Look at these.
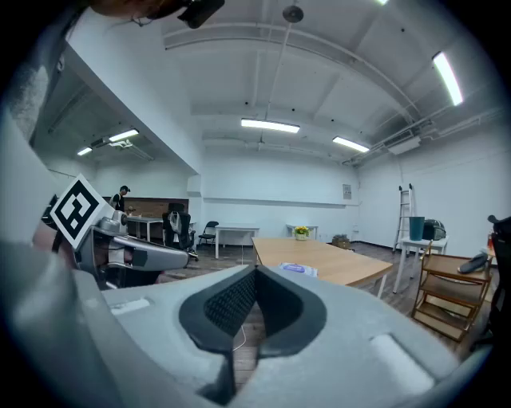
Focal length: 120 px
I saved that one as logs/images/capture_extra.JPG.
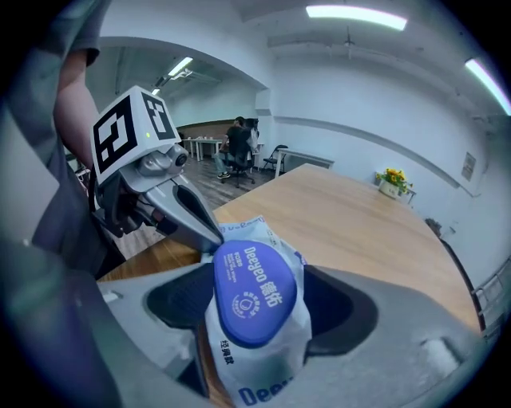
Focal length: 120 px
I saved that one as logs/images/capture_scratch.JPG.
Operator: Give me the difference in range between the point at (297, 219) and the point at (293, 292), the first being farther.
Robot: ~15 centimetres
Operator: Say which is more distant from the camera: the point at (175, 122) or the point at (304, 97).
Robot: the point at (175, 122)
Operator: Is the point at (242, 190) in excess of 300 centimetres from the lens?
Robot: no
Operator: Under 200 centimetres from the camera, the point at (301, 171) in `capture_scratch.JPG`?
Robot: yes
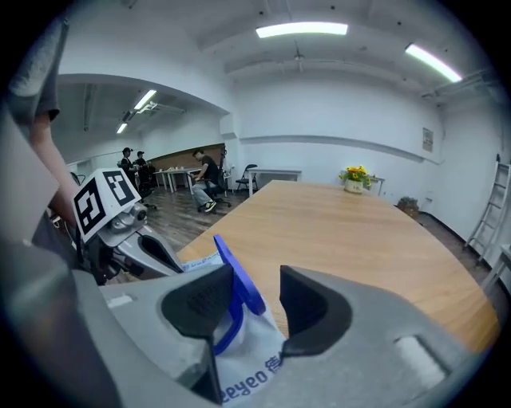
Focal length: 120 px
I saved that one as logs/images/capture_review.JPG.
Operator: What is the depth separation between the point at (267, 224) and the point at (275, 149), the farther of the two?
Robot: ~238 centimetres
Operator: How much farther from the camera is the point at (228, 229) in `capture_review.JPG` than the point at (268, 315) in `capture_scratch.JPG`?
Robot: 25 centimetres
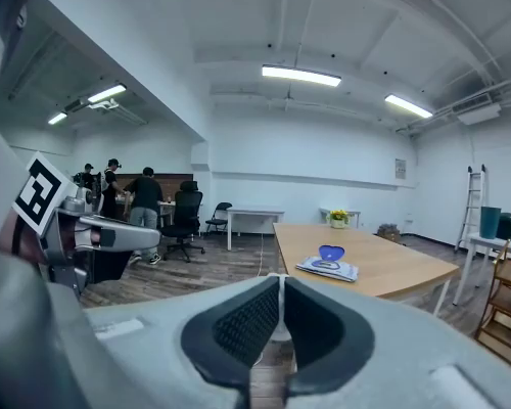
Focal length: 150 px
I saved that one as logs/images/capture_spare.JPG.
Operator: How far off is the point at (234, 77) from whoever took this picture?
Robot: ~249 centimetres
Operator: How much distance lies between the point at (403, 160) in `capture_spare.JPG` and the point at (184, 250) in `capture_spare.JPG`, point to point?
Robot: ~547 centimetres
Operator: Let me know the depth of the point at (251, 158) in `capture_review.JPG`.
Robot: ~300 centimetres
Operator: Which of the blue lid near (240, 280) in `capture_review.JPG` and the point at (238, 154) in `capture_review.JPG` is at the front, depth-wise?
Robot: the blue lid near (240, 280) in `capture_review.JPG`
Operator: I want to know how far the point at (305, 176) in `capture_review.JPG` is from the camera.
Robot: ~270 centimetres
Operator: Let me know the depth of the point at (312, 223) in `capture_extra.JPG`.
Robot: ~367 centimetres
